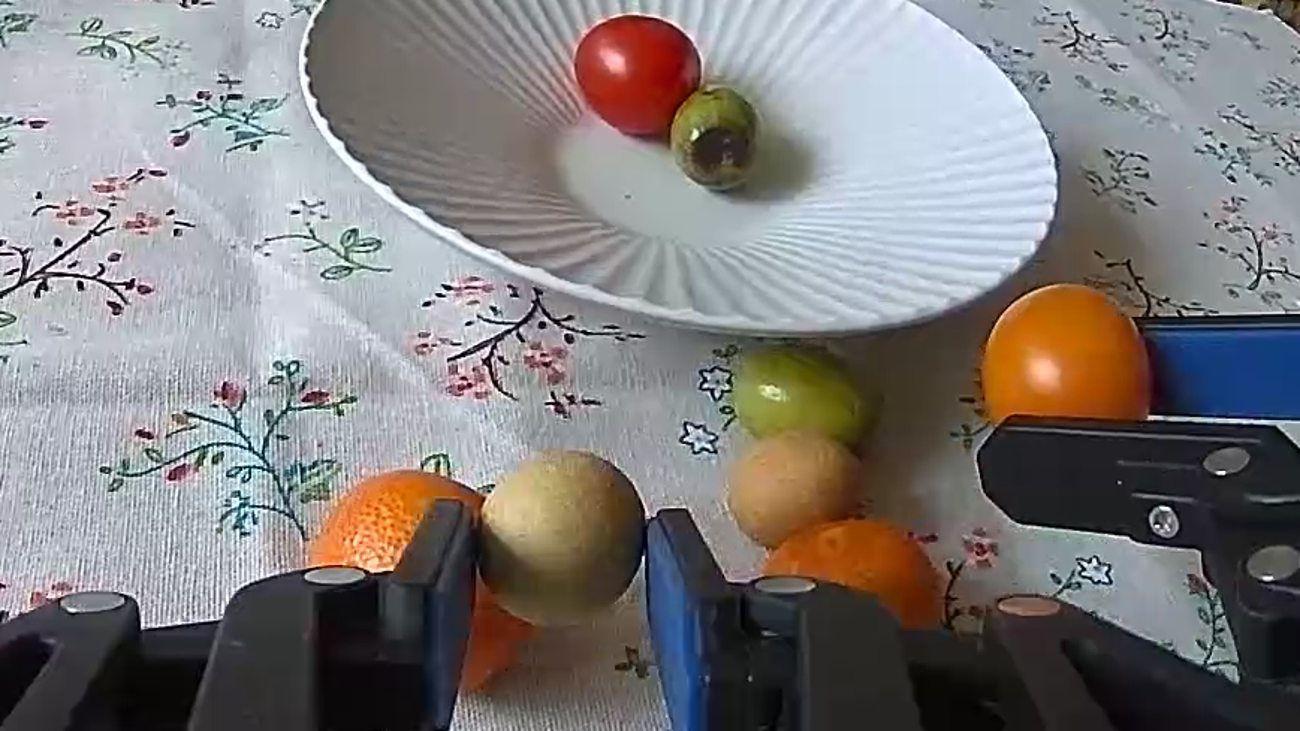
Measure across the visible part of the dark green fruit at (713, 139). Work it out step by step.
True size ≈ 2.8 cm
Edge pixels: (707, 185), (721, 86)
Apparent size = √((721 − 707)² + (185 − 86)²) = 100 px
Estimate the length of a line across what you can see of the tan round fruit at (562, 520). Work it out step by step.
True size ≈ 2.4 cm
Edge pixels: (557, 450), (570, 623)
Apparent size = √((570 − 557)² + (623 − 450)²) = 173 px
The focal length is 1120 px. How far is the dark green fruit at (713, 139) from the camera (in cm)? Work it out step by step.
Distance = focal length × true size ÷ apparent size = 1120 × 2.8 ÷ 100 = 31.4 cm
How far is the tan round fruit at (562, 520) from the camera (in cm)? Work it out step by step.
Distance = focal length × true size ÷ apparent size = 1120 × 2.4 ÷ 173 = 15.5 cm
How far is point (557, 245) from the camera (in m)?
0.26
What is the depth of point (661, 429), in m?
0.26
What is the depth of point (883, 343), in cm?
28.6
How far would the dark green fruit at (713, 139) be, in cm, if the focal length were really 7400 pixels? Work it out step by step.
Distance = focal length × true size ÷ apparent size = 7400 × 2.8 ÷ 100 = 207.2 cm
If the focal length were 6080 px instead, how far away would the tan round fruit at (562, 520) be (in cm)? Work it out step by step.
Distance = focal length × true size ÷ apparent size = 6080 × 2.4 ÷ 173 = 84.3 cm
